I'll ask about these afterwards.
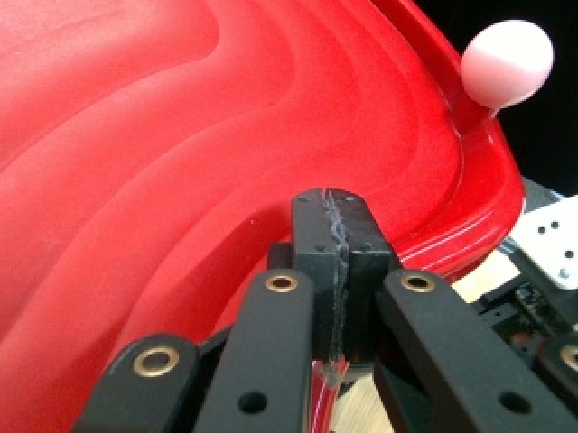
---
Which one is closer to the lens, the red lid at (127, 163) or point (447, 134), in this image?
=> The red lid at (127, 163) is nearer.
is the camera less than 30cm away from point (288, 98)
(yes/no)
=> yes
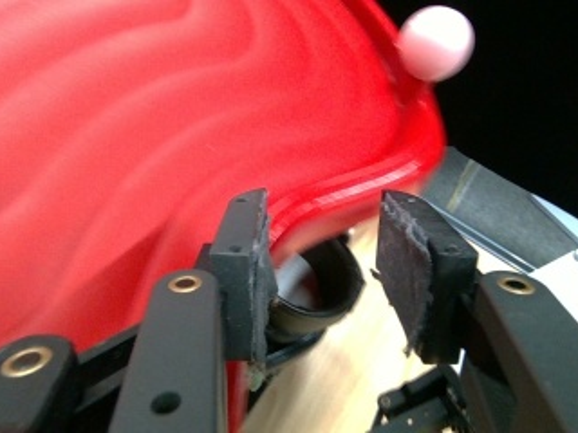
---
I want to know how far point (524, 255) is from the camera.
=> Its depth is about 133.4cm.
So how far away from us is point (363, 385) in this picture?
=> Roughly 41.9cm from the viewpoint.
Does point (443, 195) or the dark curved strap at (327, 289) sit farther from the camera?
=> It would be point (443, 195).
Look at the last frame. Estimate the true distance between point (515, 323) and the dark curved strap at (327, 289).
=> Approximately 25.7cm.
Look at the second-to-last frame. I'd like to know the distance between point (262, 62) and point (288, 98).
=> About 1.5cm apart.
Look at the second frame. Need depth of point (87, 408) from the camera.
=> Roughly 6.2cm.
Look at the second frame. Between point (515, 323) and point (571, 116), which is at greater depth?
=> Point (571, 116) lies farther out.
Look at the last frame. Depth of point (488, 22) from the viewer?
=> Maybe 103.6cm.
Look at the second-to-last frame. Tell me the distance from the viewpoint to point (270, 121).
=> Roughly 12.5cm from the viewpoint.
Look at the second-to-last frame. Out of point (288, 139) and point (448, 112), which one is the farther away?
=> I'd go with point (448, 112).
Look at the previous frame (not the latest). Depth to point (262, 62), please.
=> The depth is 13.0cm.
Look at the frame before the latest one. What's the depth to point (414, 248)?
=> It's 10.8cm away.
